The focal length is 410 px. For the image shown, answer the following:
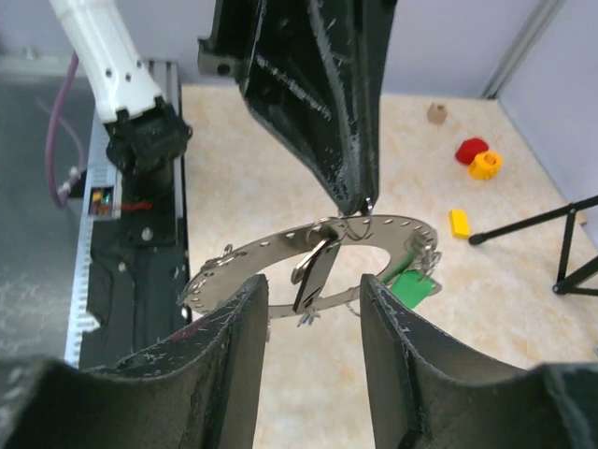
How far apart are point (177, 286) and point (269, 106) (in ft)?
1.260

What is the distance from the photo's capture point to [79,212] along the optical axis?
55.3 centimetres

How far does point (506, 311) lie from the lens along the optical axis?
58.3 cm

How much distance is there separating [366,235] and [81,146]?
58.5 centimetres

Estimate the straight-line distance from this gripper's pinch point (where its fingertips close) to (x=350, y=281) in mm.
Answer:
427

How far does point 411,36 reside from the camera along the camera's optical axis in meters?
0.811

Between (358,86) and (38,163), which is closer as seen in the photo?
(358,86)

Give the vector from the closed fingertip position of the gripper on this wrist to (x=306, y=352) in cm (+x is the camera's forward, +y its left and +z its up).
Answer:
(34.9, -0.3, -13.6)

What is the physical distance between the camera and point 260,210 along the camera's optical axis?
24.09 inches

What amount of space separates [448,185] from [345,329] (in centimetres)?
35.7

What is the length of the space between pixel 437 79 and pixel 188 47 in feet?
1.799

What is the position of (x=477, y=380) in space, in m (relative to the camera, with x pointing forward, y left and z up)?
(0.060, -0.028, -0.024)

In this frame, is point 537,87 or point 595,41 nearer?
point 595,41

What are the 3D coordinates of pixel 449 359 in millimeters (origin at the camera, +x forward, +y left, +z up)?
(73, -28, -25)

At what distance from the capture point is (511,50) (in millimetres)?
871

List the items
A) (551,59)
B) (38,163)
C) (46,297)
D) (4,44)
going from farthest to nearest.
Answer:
(551,59), (4,44), (38,163), (46,297)

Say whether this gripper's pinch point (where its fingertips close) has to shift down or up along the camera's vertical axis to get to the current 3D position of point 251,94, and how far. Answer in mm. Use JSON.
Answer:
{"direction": "up", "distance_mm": 80}

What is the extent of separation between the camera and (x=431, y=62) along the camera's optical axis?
0.874 m

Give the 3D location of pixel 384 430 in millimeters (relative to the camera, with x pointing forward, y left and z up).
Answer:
(90, -19, -47)

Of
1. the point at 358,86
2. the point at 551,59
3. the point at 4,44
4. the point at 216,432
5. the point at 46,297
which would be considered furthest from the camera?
the point at 551,59

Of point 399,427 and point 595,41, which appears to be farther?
point 595,41

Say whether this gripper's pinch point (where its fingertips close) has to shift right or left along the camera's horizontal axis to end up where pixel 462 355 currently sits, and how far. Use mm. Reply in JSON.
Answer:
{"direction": "right", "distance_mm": 25}

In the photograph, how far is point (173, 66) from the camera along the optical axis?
30.25 inches

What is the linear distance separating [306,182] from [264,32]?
49.6cm

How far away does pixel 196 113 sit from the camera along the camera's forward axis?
2.323 feet

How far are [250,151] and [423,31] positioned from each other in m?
0.449

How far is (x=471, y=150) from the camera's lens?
74.5cm
